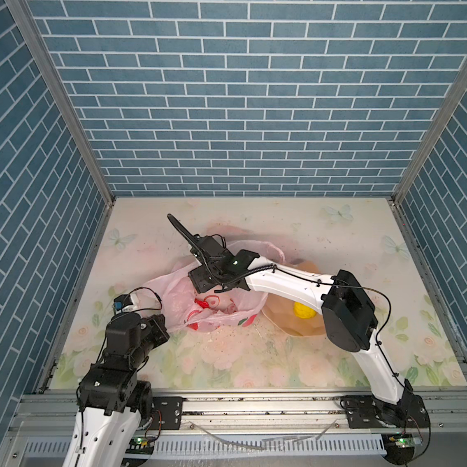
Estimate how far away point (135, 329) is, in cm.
60.3
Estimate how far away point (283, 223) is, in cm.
115.6
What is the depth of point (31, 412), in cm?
76.3
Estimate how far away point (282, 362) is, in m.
0.835
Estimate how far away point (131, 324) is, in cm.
59.6
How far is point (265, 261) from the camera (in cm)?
64.3
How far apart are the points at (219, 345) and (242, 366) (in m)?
0.088
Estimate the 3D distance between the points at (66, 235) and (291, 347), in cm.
77.8
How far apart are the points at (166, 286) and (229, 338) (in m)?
0.240
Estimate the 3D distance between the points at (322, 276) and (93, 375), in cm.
46.1
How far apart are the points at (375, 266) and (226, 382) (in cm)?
61.8
